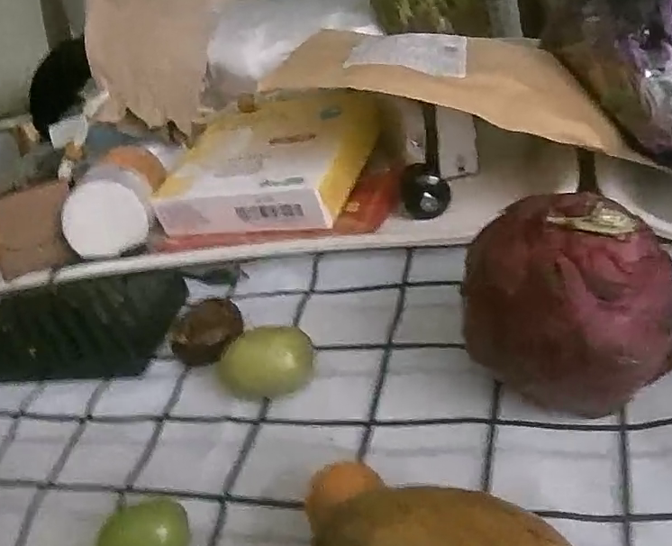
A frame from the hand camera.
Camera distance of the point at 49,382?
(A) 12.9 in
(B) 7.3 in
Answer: A
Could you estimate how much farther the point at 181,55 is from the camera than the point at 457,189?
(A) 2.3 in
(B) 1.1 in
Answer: A
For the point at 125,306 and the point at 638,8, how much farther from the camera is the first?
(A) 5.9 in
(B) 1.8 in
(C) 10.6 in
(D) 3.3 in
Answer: B
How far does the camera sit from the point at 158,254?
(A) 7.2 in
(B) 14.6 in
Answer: B
